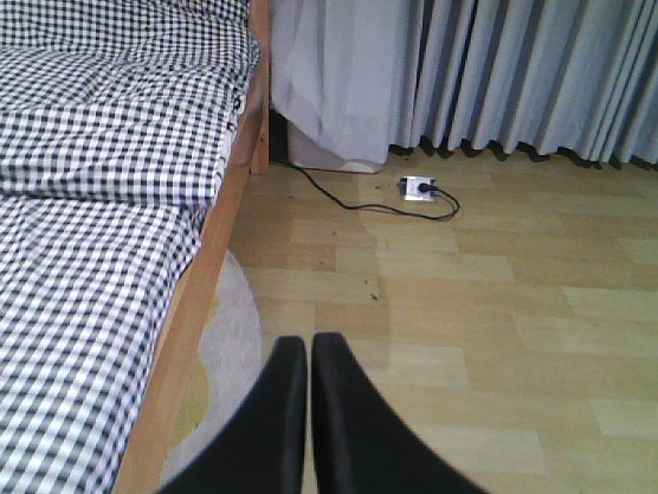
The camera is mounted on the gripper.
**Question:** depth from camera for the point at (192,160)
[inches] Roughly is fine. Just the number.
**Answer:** 38

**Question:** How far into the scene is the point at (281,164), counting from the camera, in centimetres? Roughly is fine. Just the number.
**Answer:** 211

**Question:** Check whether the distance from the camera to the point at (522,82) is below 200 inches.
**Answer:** Yes.

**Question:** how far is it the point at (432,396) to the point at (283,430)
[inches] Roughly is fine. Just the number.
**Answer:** 49

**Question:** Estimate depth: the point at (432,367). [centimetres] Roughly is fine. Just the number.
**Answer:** 134

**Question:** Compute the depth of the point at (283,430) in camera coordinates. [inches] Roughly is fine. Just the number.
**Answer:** 3

